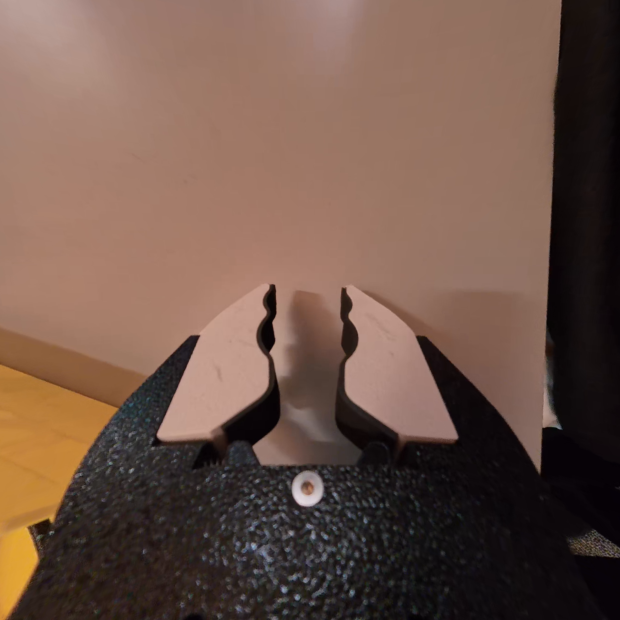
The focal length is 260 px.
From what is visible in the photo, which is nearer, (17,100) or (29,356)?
(29,356)

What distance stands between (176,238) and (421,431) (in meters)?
0.195

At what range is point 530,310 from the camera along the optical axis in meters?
0.146

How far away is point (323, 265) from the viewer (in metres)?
0.169

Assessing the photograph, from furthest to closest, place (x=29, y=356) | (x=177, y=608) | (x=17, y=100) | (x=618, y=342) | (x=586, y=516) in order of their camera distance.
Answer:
(x=586, y=516), (x=17, y=100), (x=29, y=356), (x=618, y=342), (x=177, y=608)

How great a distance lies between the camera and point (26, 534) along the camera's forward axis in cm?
17.4

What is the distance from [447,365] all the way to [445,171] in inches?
5.44

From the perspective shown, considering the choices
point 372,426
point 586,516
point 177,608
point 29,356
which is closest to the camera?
point 177,608

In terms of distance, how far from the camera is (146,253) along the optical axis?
192mm

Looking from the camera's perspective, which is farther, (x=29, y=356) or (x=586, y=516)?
(x=586, y=516)

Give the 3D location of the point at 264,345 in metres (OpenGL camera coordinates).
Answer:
(-0.017, -0.013, -0.100)

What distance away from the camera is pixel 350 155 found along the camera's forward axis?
0.174m

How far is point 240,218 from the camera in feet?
0.599

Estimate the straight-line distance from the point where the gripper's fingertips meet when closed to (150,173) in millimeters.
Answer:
163

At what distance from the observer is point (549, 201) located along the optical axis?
0.151m

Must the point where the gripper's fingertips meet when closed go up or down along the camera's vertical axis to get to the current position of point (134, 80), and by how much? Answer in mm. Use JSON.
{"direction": "up", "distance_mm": 176}

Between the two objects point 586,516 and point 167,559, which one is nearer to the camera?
point 167,559

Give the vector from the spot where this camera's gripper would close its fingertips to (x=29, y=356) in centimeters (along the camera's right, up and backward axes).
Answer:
(-21.2, -4.6, -5.4)

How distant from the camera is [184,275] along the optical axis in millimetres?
184

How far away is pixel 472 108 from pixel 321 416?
21.4 centimetres

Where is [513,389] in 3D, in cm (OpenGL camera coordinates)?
(11.2, -4.4, -14.3)

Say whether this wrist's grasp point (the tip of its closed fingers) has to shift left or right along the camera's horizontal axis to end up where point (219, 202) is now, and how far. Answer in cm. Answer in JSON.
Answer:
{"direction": "left", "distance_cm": 6.4}

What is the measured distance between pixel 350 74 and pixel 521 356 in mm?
213

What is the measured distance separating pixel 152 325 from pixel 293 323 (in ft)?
0.334

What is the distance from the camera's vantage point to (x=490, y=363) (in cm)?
14.6

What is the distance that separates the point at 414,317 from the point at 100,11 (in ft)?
1.208

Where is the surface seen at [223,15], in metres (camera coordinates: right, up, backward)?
(-0.068, 0.231, -0.205)
